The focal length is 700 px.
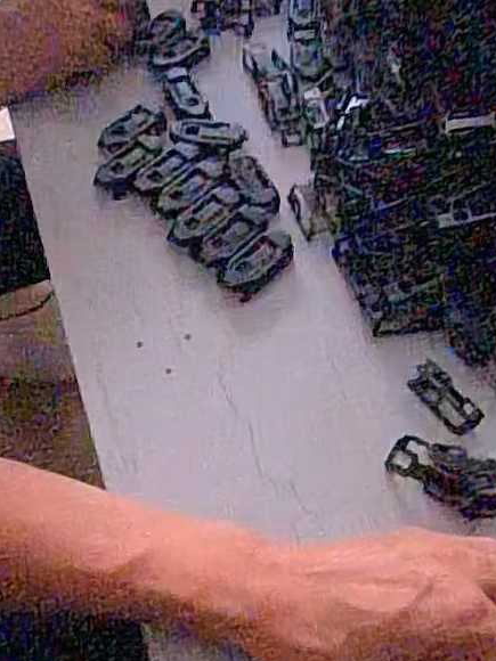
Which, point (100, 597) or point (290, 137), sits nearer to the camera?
point (100, 597)

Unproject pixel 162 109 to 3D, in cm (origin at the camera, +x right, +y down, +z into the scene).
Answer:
(-5.8, -14.9, 46.9)

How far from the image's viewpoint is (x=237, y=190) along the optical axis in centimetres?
43.4

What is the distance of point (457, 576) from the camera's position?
0.267 m

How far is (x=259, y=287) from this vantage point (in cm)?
40.5

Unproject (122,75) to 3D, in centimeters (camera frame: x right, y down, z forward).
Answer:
(-8.8, -17.9, 48.9)

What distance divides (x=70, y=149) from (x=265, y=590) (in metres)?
0.307

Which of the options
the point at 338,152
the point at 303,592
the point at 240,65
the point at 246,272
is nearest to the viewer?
the point at 303,592

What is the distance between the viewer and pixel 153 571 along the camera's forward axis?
0.278 meters

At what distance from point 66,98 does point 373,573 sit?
370mm

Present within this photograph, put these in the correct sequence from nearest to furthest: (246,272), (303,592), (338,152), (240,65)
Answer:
(303,592) < (246,272) < (338,152) < (240,65)

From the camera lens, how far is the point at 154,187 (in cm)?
43.3

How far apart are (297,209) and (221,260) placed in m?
0.062

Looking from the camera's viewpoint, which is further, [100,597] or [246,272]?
[246,272]

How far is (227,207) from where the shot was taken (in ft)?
1.397

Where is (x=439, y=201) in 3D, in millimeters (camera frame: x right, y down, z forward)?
(108, -74, 402)

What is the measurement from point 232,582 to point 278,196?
0.800ft

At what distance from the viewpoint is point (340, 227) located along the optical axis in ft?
1.380

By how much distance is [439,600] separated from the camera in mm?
259

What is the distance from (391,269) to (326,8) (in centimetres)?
25.0

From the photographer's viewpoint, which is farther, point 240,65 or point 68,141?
point 240,65

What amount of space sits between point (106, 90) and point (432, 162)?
0.745ft

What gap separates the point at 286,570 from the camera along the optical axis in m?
0.280
